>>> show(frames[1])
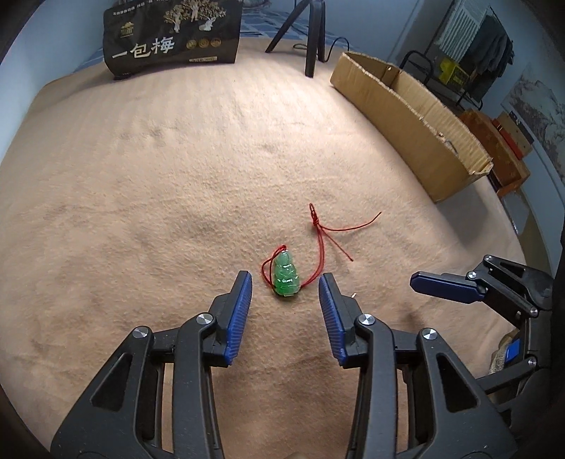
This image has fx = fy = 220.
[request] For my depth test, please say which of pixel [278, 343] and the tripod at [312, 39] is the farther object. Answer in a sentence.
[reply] The tripod at [312, 39], it's more distant.
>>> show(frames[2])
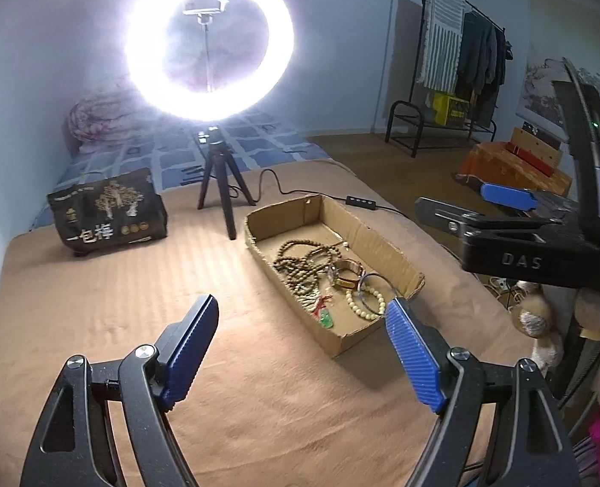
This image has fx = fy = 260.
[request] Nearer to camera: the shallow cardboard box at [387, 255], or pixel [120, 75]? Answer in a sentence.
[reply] It looks like the shallow cardboard box at [387, 255] is nearer.
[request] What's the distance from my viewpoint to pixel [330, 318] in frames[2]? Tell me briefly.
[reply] Looks like 0.346 meters.
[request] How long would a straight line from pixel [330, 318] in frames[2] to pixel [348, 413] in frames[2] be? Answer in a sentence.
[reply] I'd say 0.133 meters.
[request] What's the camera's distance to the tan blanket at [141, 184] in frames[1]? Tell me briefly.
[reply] Maybe 0.148 meters.
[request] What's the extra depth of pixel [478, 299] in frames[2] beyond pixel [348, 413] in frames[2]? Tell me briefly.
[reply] 0.132 meters more distance.
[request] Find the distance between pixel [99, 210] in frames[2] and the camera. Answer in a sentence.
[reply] The depth is 0.374 meters.
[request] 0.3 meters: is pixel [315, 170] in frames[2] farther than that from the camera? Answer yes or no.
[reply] Yes
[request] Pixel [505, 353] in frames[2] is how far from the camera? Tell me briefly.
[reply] Roughly 0.302 meters.
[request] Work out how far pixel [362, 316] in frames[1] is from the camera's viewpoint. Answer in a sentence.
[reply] I'd estimate 0.079 meters.
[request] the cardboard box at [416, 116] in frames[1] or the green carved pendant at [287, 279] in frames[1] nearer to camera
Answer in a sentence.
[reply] The closer one is the green carved pendant.
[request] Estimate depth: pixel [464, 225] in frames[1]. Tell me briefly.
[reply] Approximately 0.212 meters.
